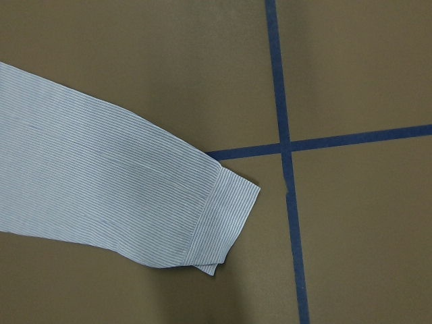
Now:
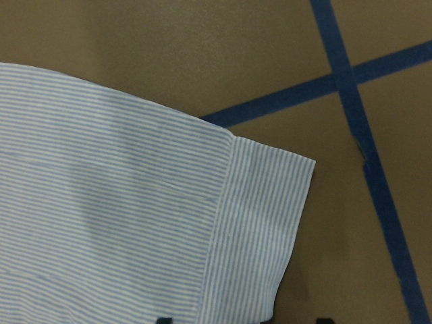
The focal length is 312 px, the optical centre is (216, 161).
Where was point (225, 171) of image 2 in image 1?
[213, 183]
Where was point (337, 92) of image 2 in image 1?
[280, 153]
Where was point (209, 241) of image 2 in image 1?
[198, 219]
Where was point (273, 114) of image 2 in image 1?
[244, 158]
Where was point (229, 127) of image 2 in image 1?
[220, 161]
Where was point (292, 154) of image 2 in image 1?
[249, 182]
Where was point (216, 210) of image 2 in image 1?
[205, 203]
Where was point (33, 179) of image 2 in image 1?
[109, 168]
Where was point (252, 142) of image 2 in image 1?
[230, 172]
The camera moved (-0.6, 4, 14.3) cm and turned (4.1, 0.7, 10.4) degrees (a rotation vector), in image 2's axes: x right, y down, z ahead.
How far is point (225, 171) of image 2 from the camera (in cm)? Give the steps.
In image 1: (213, 183)
Lens distortion: small
Corrected for the turn = (213, 183) rotated by (-4.1, -0.7, -10.4) degrees = (215, 206)
Parallax in y = 206 - 171 = 35 px
Pixels from centre = 206 - 161 = 45 px
Depth = (focal length × move down - pixels from centre × move ahead) / parallax = (312 × 4 - 45 × 14.3) / 35 = (1248 - 643.5) / 35 = 604.5 / 35 = 17.3 cm
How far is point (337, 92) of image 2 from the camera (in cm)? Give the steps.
In image 1: (280, 153)
Lens distortion: small
Corrected for the turn = (280, 153) rotated by (-4.1, -0.7, -10.4) degrees = (276, 164)
Parallax in y = 164 - 92 = 72 px
Pixels from centre = 164 - 161 = 3 px
Depth = (focal length × move down - pixels from centre × move ahead) / parallax = (312 × 4 - 3 × 14.3) / 72 = (1248 - 42.9) / 72 = 1205.1 / 72 = 16.7 cm
